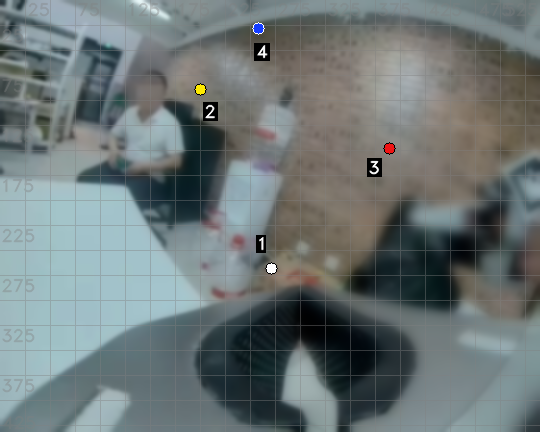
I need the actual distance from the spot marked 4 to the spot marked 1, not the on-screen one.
Around 2.44 m, point to point.
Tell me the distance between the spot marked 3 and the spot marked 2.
Roughly 2.36 m in a straight line.
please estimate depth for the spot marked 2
Around 2.01 m.
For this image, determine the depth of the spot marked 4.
1.42 m or so.
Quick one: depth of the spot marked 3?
It's roughly 0.95 m from the lens.
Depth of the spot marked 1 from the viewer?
Close to 1.11 m.
